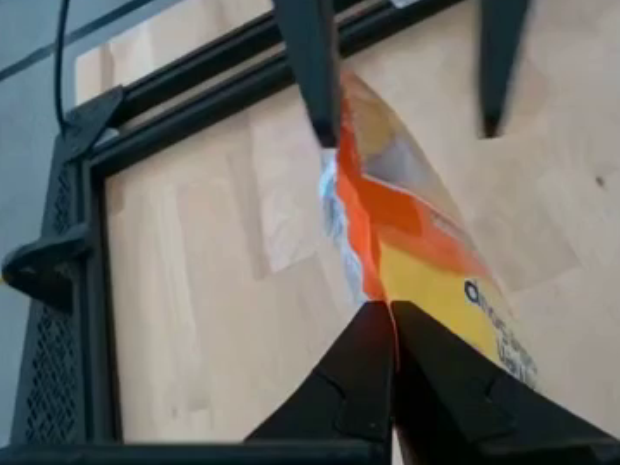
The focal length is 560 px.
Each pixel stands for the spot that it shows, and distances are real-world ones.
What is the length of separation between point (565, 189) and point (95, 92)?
1.392ft

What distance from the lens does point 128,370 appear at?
0.382 metres

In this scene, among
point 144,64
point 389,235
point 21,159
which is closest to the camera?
point 389,235

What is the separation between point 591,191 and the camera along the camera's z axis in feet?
1.046

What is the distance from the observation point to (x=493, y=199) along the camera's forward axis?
339mm

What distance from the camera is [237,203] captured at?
41.3 cm

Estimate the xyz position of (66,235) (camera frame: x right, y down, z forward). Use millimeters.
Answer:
(-178, 2, 416)

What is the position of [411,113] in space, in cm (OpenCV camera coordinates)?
(7.2, -8.4, 39.1)

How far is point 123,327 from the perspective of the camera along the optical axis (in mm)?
400

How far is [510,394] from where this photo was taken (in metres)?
0.067

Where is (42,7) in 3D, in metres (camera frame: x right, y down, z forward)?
(-1.153, -0.969, 2.420)

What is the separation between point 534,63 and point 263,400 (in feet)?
0.932

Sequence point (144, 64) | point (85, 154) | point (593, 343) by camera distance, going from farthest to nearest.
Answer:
1. point (144, 64)
2. point (85, 154)
3. point (593, 343)

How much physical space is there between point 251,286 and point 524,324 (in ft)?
0.569

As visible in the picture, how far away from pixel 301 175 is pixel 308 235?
50 millimetres

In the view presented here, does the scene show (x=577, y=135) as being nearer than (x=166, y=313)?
Yes

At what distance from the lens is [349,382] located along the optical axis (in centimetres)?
7.2

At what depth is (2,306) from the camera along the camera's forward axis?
1683 millimetres

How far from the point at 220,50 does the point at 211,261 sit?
0.609 ft

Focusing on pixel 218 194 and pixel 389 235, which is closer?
pixel 389 235

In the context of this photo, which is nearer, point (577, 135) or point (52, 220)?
point (577, 135)

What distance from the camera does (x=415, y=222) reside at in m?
0.127

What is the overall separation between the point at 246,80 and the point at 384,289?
0.369m
